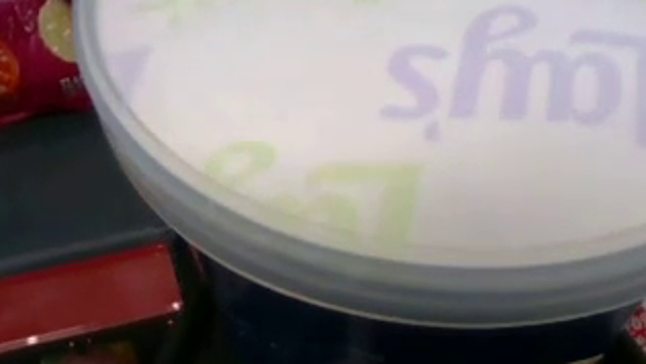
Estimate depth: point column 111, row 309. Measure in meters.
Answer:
Maybe 0.358 m.
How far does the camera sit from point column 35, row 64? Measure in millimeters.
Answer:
I'd estimate 486 mm.
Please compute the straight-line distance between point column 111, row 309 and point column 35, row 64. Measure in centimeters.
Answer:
Around 21.8 cm, point to point.
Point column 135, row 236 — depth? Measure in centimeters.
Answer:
About 36.2 cm from the camera.
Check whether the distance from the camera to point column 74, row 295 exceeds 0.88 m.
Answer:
No.
